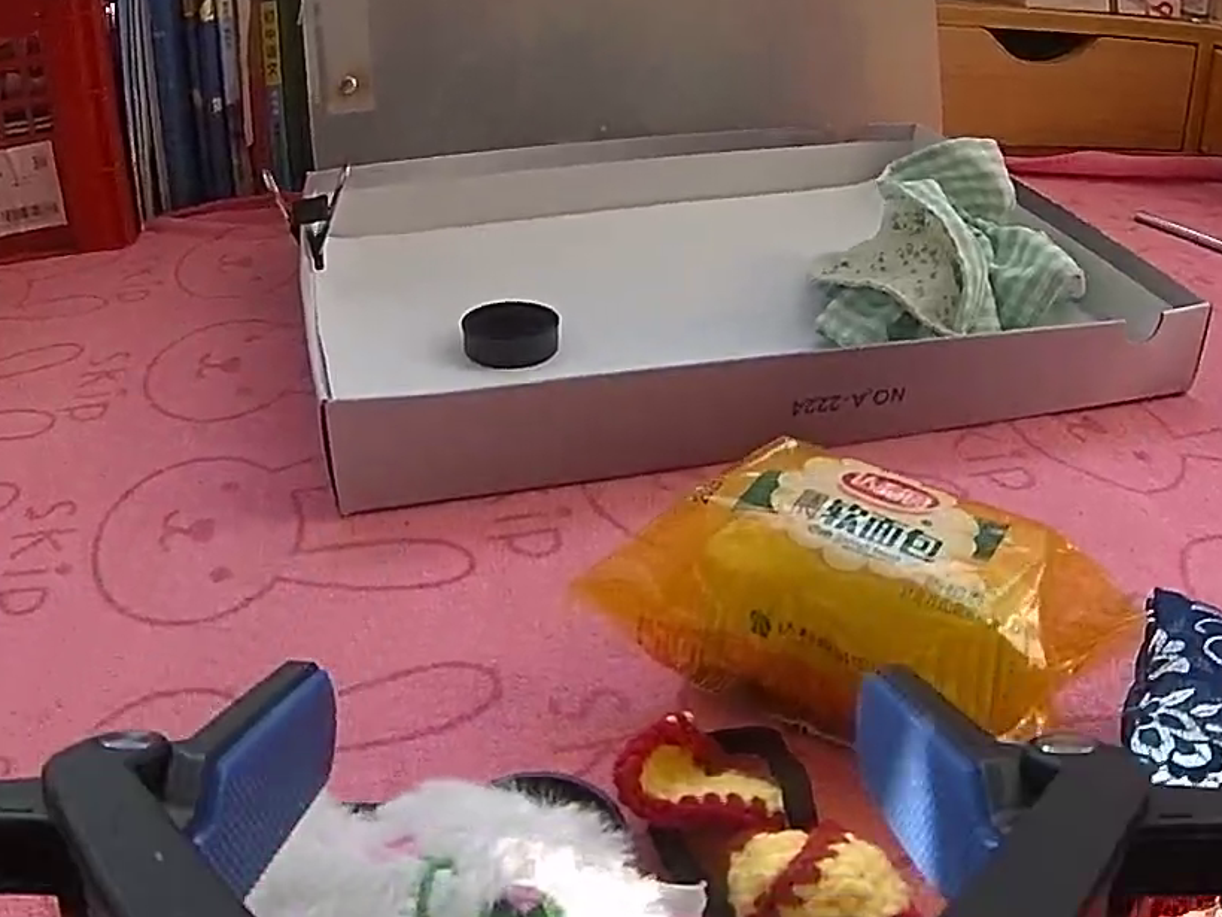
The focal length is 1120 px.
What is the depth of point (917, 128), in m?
0.529
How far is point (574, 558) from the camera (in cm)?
28.6
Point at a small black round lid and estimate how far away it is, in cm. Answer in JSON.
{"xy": [496, 333], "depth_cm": 37.8}
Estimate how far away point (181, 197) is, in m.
0.522
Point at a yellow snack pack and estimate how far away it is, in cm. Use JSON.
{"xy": [803, 574], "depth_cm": 21.3}
